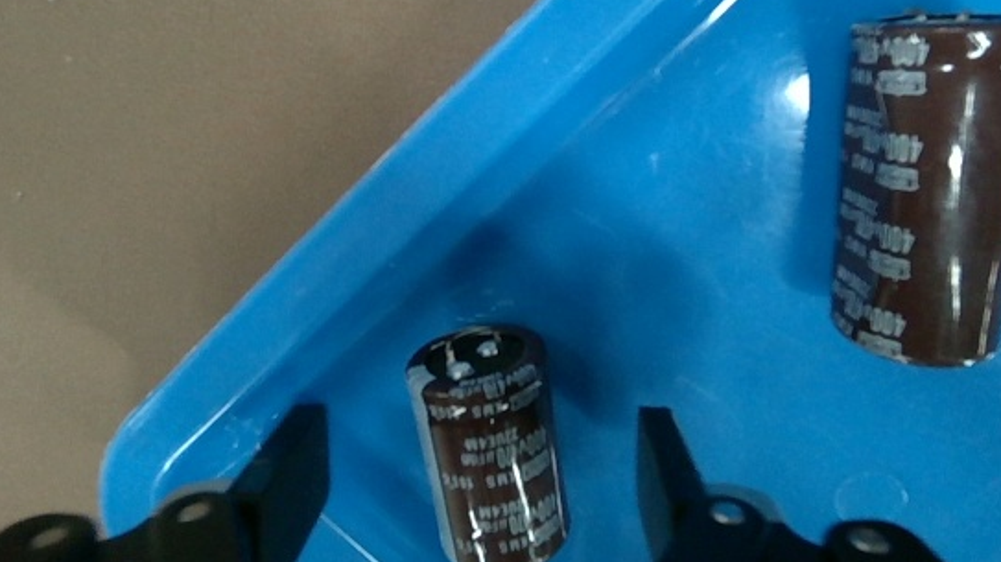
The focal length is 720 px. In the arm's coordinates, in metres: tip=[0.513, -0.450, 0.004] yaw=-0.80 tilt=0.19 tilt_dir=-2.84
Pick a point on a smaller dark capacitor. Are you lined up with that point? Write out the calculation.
Smaller dark capacitor: pixel (487, 472)
Spot straight below the gripper: (480, 460)
Gap right in the picture ≈ 0.004 m
Gap up in the picture ≈ 0.009 m
Picture right, in the arm's axes = (cos(yaw), sin(yaw)) = (cos(-0.80), sin(-0.80)) = (0.697, -0.717)
Picture up, in the arm's axes = (-sin(yaw), cos(yaw)) = (0.717, 0.697)
Move = gap right × picture right + gap up × picture up = 0.004 × (0.697, -0.717) + 0.009 × (0.717, 0.697) = (0.009, 0.003) m
New position = tip + move = (0.513, -0.450) + (0.009, 0.003) = (0.522, -0.447) m
Length of the move = √(0.009² + 0.003²) = 0.009 m
Lined up (within 0.02 m)? 0.009 < 0.02, so yes
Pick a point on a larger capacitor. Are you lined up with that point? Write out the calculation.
Larger capacitor: pixel (933, 192)
Spot straight below the gripper: (480, 460)
Gap right in the picture ≈ 0.083 m
Gap up in the picture ≈ 0.068 m
Picture right, in the arm's axes = (cos(yaw), sin(yaw)) = (cos(-0.80), sin(-0.80)) = (0.697, -0.717)
Picture up, in the arm's axes = (-sin(yaw), cos(yaw)) = (0.717, 0.697)
Move = gap right × picture right + gap up × picture up = 0.083 × (0.697, -0.717) + 0.068 × (0.717, 0.697) = (0.107, -0.012) m
New position = tip + move = (0.513, -0.450) + (0.107, -0.012) = (0.620, -0.462) m
Length of the move = √(0.107² + (-0.012)²) = 0.108 m
Lined up (within 0.02 m)? 0.108 ≥ 0.02, so no
